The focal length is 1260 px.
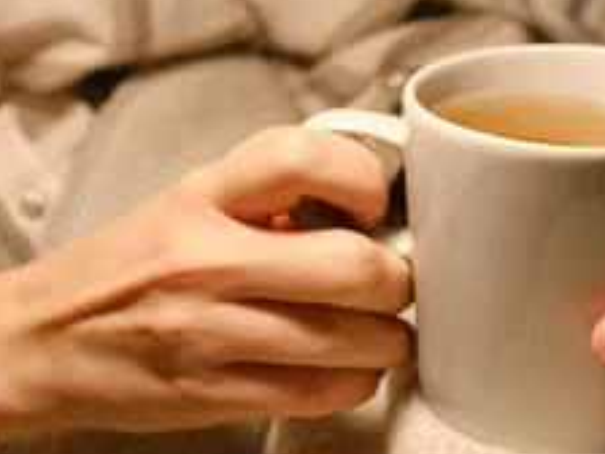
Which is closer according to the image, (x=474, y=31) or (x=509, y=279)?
(x=509, y=279)

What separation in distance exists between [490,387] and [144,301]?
148mm

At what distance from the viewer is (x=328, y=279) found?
0.48 meters

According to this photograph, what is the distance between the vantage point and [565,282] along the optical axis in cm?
43

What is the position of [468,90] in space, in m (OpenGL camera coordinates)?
(0.06, 0.05, -0.49)

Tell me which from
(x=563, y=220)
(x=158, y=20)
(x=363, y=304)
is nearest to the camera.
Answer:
(x=563, y=220)

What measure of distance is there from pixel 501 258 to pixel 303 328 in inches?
4.0

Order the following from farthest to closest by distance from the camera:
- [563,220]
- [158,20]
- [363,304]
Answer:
[158,20] > [363,304] > [563,220]

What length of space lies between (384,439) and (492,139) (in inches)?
6.5

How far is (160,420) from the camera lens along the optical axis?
0.56 m

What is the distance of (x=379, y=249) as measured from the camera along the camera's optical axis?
1.58 feet

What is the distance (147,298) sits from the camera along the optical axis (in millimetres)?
521

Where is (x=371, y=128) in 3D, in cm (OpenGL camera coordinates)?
(3, 4, -49)

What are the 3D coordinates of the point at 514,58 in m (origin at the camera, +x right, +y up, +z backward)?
(0.08, 0.07, -0.50)

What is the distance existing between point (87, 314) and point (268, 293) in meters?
0.09

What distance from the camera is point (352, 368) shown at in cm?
52

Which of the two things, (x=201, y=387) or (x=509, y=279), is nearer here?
(x=509, y=279)

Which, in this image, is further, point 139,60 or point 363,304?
point 139,60

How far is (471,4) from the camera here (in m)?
0.86

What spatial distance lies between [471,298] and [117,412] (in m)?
0.19

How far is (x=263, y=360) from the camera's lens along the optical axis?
0.51 m

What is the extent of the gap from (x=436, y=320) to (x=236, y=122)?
1.13 feet

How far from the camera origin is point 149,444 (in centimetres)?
62
